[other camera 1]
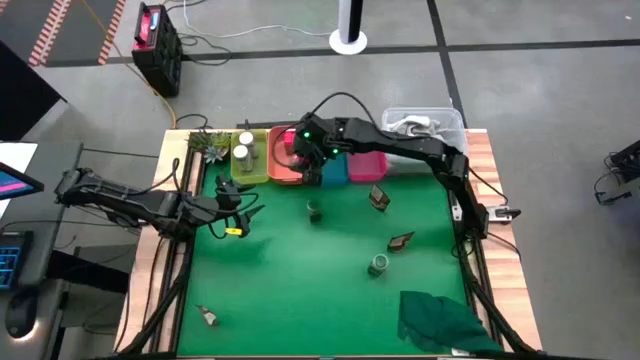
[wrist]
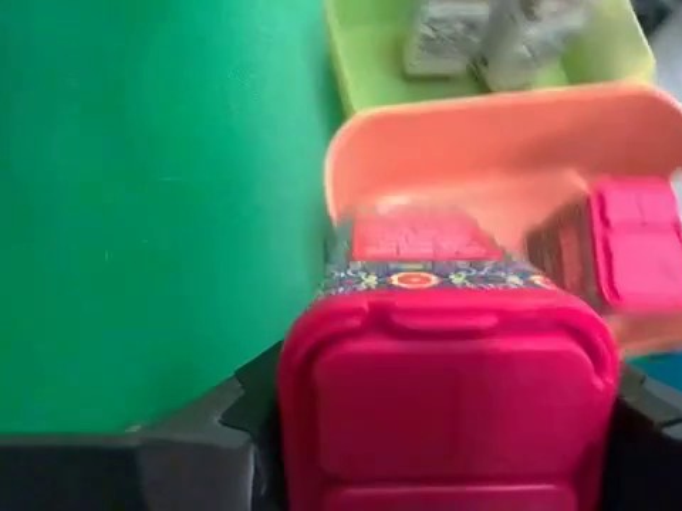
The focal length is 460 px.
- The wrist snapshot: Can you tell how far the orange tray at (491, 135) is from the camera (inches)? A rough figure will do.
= 10
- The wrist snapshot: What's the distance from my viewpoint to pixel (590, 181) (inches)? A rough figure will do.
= 12
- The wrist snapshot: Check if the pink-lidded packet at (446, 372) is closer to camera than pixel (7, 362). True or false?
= true
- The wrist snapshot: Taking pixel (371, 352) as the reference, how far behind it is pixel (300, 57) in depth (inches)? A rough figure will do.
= 11
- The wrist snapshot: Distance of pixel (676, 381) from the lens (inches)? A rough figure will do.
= 9
